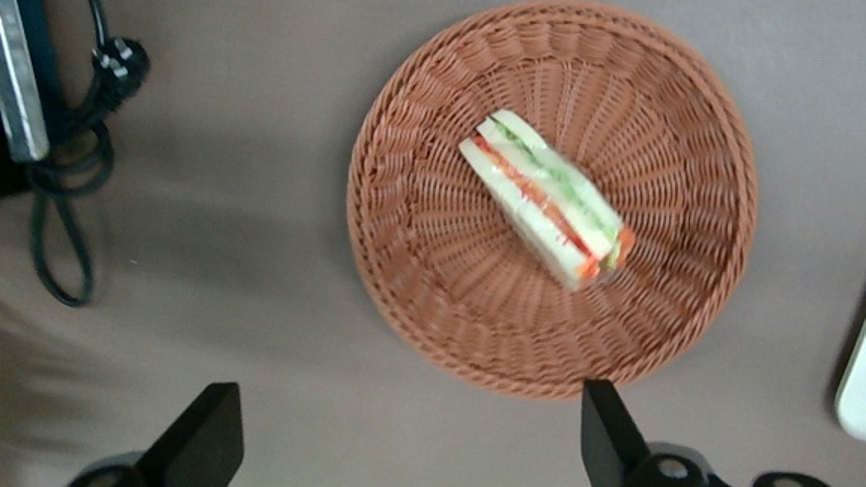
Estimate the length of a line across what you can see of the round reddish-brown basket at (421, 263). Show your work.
True size ≈ 29.0 cm
Edge pixels: (354, 248), (750, 147)
Apparent size = √((750 - 354)² + (248 - 147)²) = 409 px
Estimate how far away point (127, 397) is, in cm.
52.0
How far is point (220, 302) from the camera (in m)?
0.497
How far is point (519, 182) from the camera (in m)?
0.391
